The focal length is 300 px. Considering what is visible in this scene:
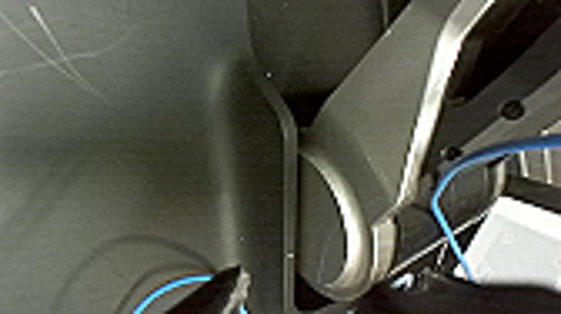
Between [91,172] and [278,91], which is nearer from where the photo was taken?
[91,172]

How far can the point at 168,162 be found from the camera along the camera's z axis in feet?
0.627

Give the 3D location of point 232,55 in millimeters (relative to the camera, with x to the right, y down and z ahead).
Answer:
(-30, -74, 200)

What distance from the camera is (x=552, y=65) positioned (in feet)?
0.386

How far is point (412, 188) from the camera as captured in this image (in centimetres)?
15.9

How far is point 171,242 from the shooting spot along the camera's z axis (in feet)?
0.662

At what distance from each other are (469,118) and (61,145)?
0.677 feet

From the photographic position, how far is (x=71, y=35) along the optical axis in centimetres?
15.4

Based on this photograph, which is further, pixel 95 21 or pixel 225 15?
pixel 225 15

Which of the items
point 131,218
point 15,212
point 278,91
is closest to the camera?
point 15,212

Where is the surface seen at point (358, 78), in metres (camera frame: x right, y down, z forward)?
(0.046, -0.049, 0.168)

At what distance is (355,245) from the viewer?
180 millimetres

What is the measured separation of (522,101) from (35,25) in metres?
0.227

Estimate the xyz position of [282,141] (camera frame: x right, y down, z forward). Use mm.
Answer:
(4, -15, 188)

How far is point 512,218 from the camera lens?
773 millimetres

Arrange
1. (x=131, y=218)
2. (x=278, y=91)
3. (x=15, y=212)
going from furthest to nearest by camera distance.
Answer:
1. (x=278, y=91)
2. (x=131, y=218)
3. (x=15, y=212)

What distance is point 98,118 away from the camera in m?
0.167

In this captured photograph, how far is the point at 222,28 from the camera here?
19.5 cm

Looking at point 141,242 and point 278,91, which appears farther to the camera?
point 278,91

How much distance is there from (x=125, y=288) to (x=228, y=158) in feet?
0.351

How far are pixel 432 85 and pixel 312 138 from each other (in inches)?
3.07

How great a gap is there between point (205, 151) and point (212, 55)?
0.208 feet

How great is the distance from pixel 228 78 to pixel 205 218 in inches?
3.85
